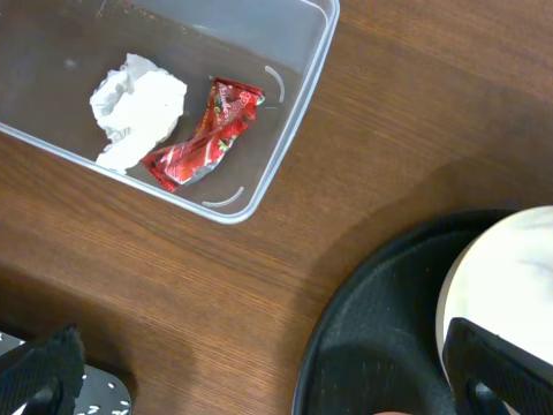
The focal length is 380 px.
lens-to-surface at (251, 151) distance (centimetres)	33.9
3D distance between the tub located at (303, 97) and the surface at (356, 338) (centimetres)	22.0
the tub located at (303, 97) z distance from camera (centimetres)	35.3
